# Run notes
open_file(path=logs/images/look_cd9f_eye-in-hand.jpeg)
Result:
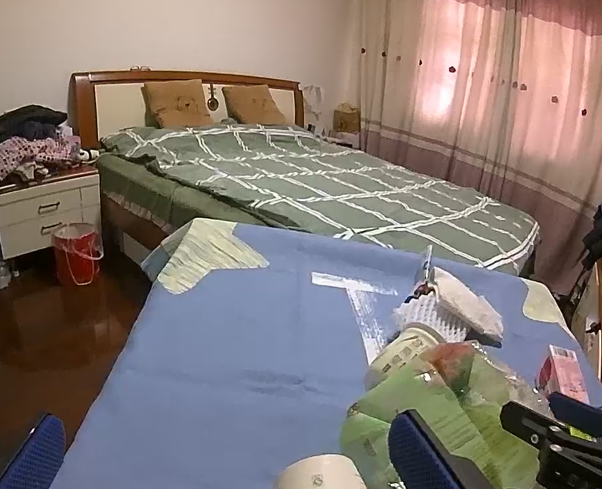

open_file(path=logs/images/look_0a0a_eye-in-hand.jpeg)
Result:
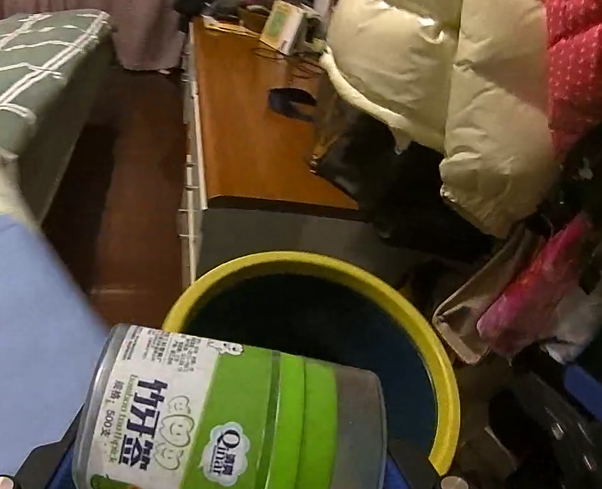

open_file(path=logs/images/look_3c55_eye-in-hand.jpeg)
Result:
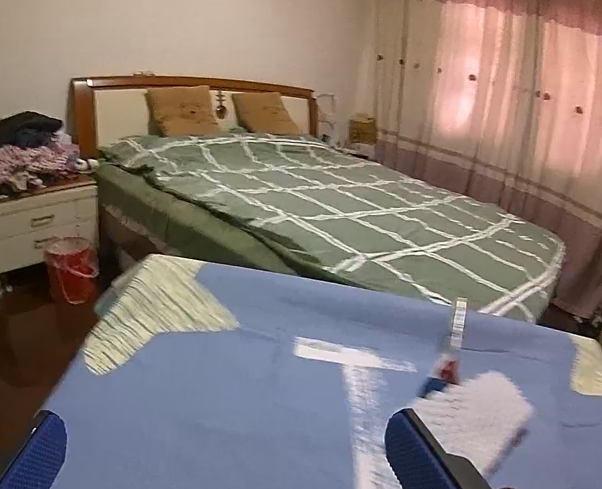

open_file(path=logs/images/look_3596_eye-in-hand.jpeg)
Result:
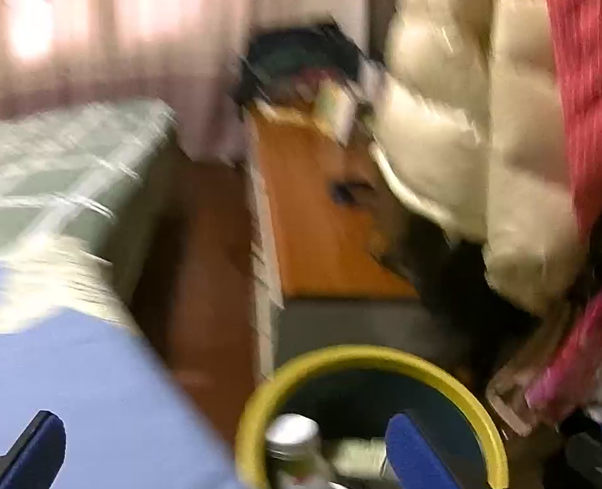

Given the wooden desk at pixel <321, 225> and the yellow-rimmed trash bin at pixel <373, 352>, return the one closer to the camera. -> The yellow-rimmed trash bin.
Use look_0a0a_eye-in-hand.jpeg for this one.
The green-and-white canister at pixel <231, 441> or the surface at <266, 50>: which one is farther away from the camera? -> The surface at <266, 50>.
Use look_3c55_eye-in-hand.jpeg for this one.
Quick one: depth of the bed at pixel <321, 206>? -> Roughly 1.53 m.
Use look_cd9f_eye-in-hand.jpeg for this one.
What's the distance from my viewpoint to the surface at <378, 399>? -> Roughly 0.27 m.
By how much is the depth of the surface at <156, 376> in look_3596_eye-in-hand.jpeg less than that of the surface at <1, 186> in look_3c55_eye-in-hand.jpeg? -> 1.16 m.
